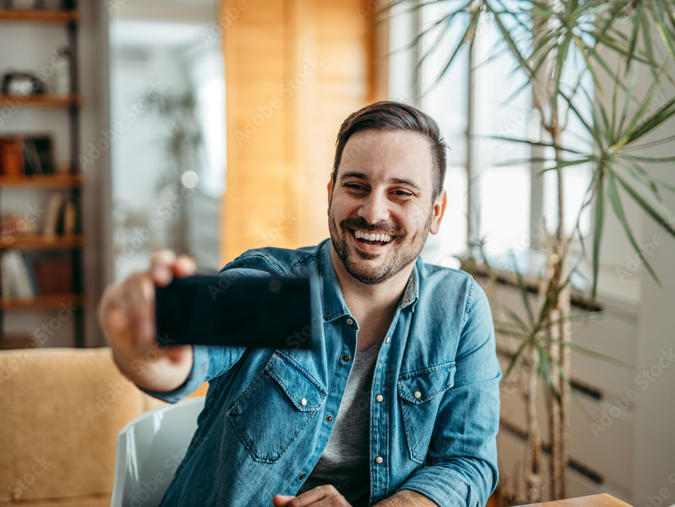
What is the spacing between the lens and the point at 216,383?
1.22 meters

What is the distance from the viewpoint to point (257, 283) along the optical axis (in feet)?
2.18

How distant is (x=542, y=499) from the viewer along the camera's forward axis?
212cm

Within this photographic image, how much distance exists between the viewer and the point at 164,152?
161 inches

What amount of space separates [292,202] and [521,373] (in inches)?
83.1

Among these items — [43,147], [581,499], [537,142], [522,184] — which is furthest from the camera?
[43,147]

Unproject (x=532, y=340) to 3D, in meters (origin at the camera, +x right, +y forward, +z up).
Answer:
(0.55, 1.76, -0.24)

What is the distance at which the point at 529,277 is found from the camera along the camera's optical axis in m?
2.55

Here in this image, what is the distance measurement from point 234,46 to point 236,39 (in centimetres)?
5

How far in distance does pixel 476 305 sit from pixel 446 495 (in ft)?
1.27

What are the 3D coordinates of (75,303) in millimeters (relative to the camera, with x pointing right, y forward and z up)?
(-1779, 4195, -340)

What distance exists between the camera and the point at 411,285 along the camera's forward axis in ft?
4.24

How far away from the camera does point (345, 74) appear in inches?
165

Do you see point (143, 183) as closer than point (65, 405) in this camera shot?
No

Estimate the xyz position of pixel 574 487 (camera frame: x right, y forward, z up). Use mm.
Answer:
(875, 2329, -865)

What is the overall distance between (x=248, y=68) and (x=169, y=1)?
0.67 meters

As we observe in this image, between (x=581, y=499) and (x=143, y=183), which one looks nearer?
(x=581, y=499)

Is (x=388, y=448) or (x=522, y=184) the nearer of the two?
(x=388, y=448)

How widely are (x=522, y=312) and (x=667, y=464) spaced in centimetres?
91

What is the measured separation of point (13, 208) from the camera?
406 centimetres

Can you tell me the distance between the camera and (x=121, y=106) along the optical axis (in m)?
3.99

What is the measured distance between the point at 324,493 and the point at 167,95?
3.49 meters

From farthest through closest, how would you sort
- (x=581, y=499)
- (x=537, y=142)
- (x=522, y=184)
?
1. (x=522, y=184)
2. (x=537, y=142)
3. (x=581, y=499)
